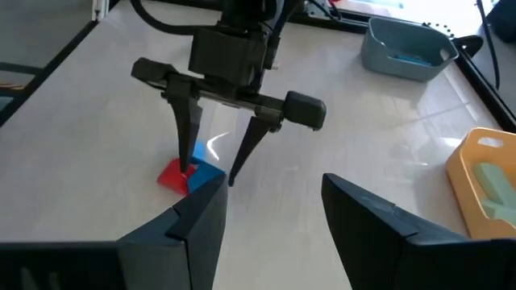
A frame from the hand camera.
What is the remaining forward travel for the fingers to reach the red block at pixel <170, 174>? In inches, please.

6.1 in

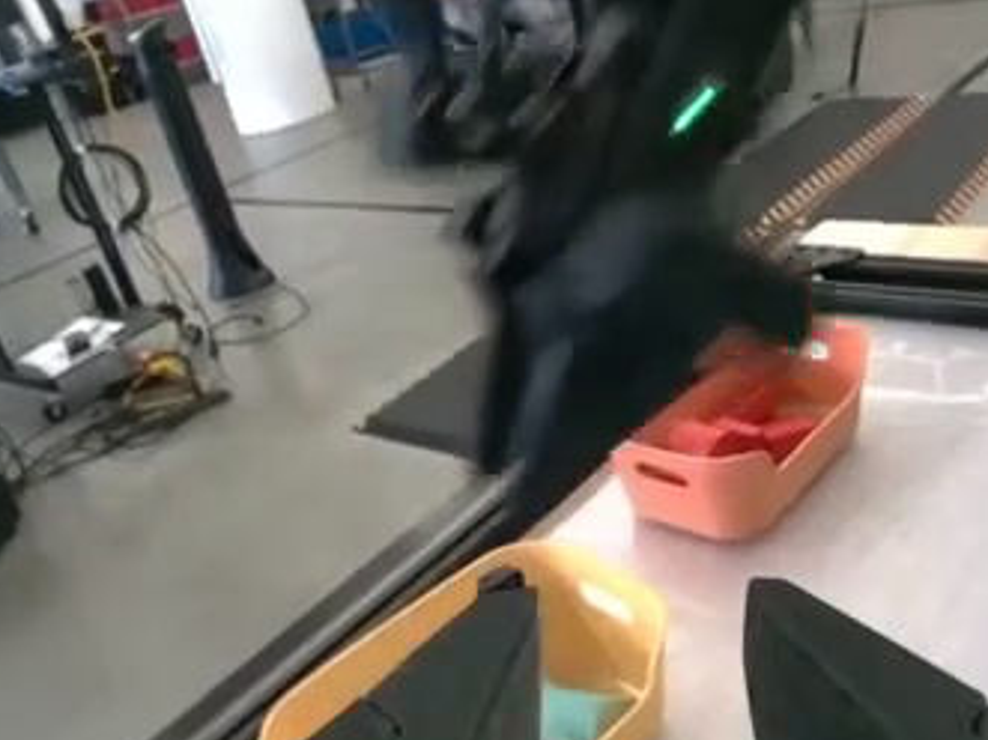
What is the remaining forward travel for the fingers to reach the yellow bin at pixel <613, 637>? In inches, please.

10.8 in

